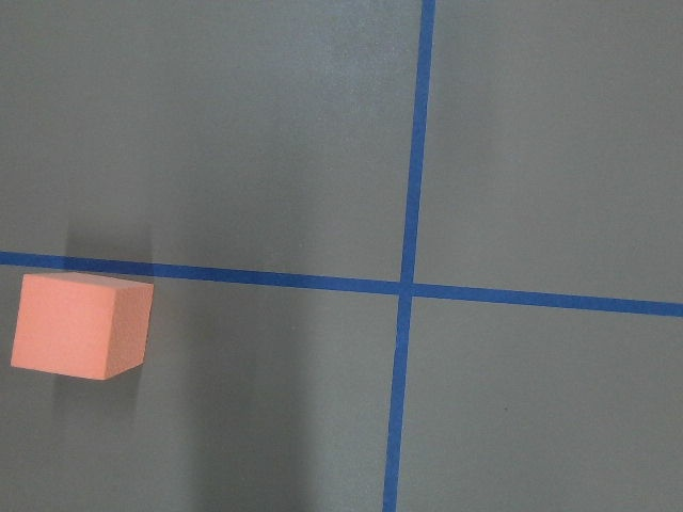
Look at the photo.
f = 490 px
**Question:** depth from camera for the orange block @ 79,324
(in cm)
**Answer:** 31.6

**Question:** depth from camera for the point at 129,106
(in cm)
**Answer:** 38.0

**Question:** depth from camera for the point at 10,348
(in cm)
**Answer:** 37.8

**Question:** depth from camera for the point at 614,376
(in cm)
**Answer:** 37.0

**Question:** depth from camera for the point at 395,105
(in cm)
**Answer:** 37.7

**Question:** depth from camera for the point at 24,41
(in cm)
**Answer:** 38.2

